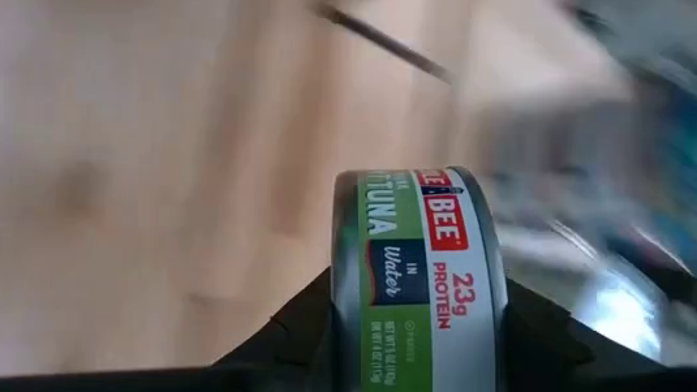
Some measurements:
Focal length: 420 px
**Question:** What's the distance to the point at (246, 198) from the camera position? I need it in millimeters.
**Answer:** 308 millimeters

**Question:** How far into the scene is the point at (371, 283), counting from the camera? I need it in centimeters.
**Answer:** 7.9 centimeters

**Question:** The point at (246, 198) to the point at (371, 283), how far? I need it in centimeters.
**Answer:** 24.1 centimeters

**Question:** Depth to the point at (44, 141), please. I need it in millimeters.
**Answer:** 242 millimeters

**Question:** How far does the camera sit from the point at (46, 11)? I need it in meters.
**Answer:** 0.241 meters

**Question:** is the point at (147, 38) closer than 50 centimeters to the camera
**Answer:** yep

